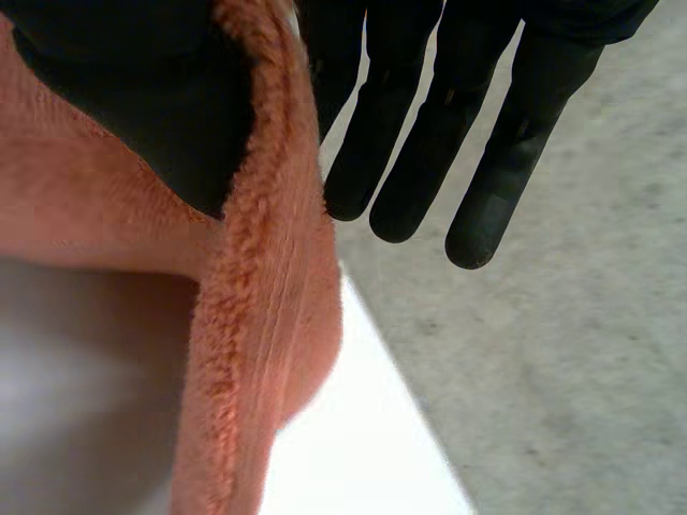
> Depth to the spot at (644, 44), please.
20.6 in
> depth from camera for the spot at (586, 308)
20.8 in
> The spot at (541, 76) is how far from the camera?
4.1 in
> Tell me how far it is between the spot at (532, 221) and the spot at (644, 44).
10.0 in
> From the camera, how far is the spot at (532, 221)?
22.2 in
